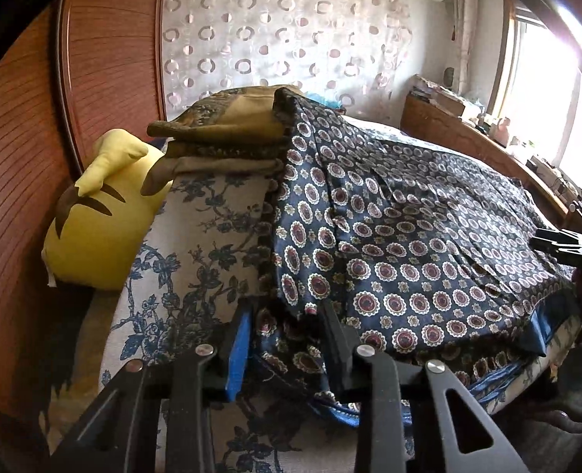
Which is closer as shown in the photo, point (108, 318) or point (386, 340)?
point (386, 340)

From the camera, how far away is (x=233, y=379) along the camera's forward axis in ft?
0.221

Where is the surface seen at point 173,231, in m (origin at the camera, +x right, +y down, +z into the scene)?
(-0.084, -0.004, 0.157)

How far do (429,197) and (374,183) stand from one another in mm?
78

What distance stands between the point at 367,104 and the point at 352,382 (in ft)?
7.481

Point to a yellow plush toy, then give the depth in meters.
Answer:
[99,228], 0.282 meters

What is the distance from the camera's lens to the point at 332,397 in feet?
0.270

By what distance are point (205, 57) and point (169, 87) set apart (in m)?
0.396

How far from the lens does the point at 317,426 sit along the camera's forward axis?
8.2 cm

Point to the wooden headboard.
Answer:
[22,182]

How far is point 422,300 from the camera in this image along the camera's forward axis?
0.129 meters

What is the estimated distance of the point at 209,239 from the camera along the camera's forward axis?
15.4 centimetres

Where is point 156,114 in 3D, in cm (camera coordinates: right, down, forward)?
(-62.7, -58.9, 89.3)

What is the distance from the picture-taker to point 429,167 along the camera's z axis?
0.937 ft

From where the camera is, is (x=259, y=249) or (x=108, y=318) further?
(x=108, y=318)

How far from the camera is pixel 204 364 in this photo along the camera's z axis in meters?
0.067

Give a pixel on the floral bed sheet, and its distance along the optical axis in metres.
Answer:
(199,240), 0.153 metres

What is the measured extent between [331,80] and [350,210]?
2038 mm

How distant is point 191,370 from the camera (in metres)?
0.063

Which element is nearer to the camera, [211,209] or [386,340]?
[386,340]
